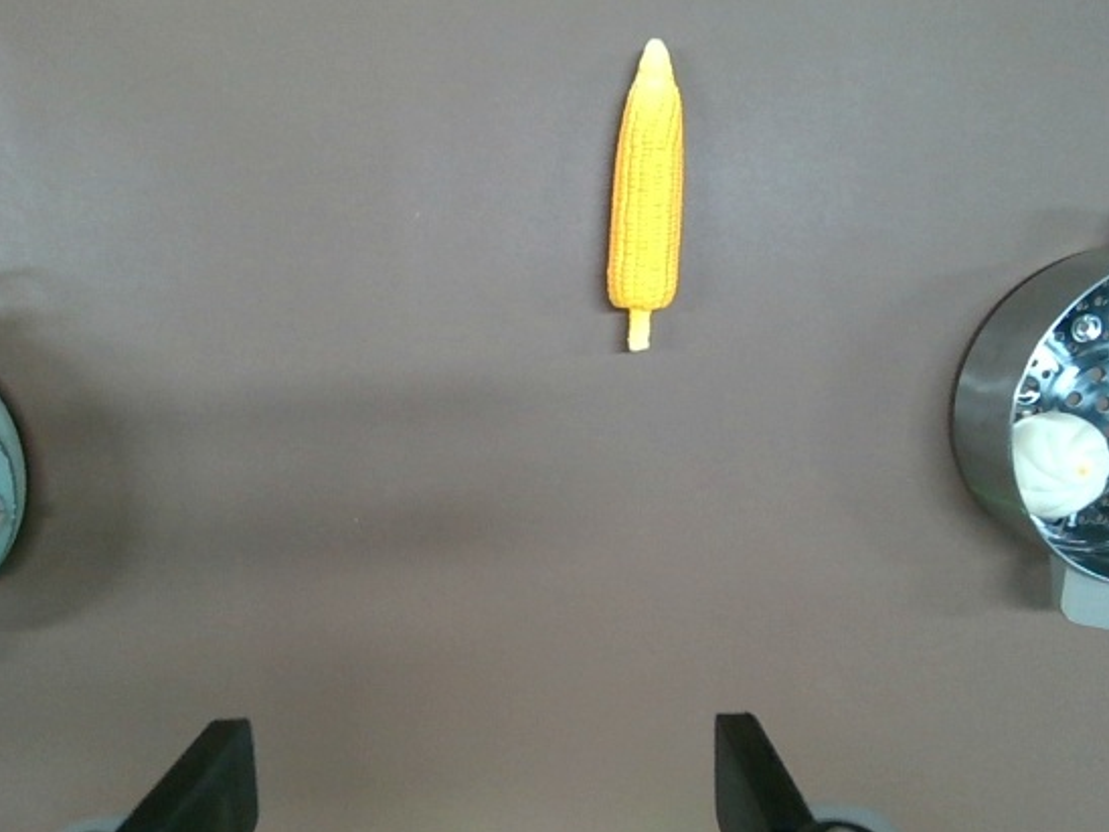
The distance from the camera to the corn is 0.524 m.
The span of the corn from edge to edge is 0.046 m.
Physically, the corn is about 0.211 m in length.
